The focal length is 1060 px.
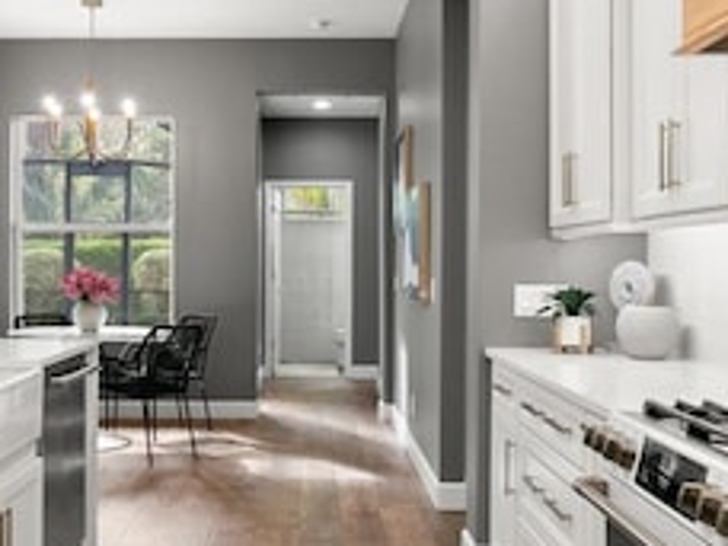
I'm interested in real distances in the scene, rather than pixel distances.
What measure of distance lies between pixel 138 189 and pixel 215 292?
1053 mm

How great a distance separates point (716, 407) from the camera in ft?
7.33

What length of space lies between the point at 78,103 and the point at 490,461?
17.3 feet

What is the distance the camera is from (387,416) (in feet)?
26.3

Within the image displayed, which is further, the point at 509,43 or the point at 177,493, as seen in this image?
the point at 177,493

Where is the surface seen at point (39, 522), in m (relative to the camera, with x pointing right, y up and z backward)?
(-1.11, -0.85, -3.56)

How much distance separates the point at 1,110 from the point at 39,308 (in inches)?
63.2

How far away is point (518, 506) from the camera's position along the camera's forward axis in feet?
11.5

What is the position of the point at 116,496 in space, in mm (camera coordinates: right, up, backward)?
(-1272, -1138, -5367)

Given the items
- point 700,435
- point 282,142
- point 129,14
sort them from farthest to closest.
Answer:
1. point 282,142
2. point 129,14
3. point 700,435

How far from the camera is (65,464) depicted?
3.87 m

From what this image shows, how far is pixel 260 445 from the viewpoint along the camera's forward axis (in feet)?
22.6

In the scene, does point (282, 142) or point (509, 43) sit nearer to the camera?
point (509, 43)

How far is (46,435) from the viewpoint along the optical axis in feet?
11.9

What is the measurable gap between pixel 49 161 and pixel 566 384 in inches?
252

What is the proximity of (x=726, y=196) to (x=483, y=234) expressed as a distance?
1511 mm

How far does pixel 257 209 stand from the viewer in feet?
26.5

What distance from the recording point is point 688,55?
251 cm

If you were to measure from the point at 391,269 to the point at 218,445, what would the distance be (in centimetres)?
234

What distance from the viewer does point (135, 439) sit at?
7248 mm

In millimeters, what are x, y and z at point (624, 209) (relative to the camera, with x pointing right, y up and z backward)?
(765, 192, -3180)

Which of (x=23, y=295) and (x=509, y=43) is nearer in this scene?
(x=509, y=43)

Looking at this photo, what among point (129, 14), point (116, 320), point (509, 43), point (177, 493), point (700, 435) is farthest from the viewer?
point (116, 320)
